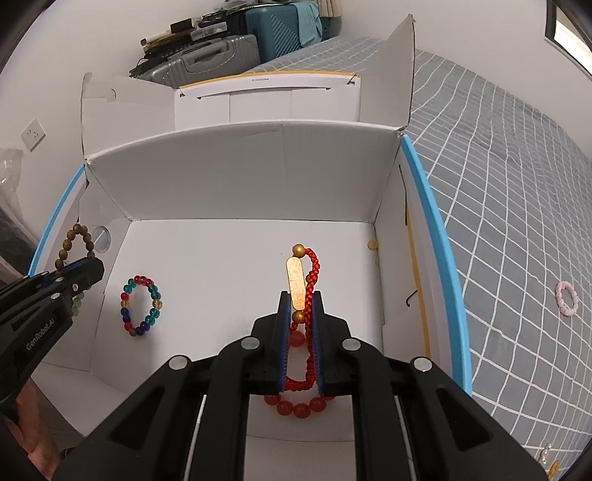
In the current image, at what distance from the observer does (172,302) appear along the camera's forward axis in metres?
0.211

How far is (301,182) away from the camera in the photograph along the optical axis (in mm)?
208

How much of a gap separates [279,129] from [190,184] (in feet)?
0.371

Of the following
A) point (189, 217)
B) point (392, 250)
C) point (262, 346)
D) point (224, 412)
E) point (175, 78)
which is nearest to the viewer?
point (224, 412)

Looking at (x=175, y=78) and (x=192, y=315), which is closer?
(x=192, y=315)

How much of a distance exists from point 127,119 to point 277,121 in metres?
0.259

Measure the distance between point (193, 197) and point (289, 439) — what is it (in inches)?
10.01

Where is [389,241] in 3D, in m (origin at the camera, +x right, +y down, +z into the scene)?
(0.081, 0.001, 0.189)

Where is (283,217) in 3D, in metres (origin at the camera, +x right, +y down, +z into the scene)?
(-0.014, -0.025, 0.255)

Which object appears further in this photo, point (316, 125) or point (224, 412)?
point (316, 125)

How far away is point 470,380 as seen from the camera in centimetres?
6.5

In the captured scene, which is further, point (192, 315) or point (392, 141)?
point (192, 315)

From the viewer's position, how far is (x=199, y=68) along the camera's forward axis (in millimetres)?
550

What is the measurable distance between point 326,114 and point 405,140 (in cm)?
24.8

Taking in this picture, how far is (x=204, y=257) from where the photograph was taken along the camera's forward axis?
23.7 centimetres

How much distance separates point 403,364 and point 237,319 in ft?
0.539

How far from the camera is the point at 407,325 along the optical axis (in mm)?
136

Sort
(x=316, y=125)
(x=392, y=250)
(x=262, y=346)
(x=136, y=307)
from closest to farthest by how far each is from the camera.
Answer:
(x=262, y=346), (x=316, y=125), (x=392, y=250), (x=136, y=307)

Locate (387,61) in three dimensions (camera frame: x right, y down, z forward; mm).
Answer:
(95, -190, 176)

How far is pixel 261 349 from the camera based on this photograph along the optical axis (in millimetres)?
72

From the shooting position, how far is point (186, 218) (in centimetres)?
26.6

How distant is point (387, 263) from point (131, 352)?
0.277 m

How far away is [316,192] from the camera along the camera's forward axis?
0.218 meters
